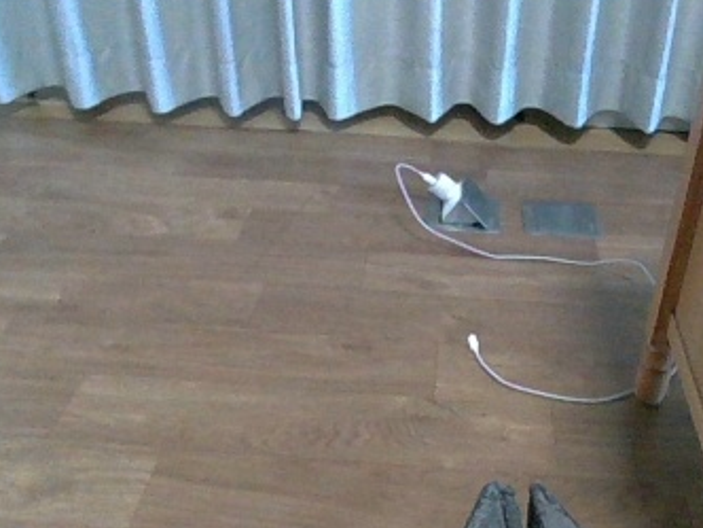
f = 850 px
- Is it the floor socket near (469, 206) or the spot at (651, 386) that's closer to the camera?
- The spot at (651, 386).
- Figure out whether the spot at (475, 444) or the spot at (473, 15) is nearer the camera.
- The spot at (475, 444).
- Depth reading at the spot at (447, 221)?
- 139 cm.
